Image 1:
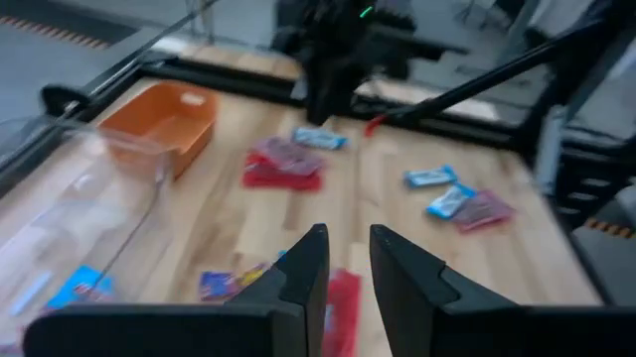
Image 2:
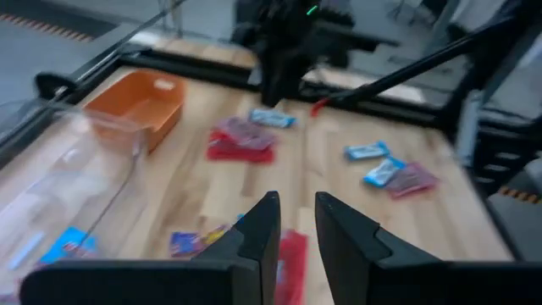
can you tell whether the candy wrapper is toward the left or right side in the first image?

right

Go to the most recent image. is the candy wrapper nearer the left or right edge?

right

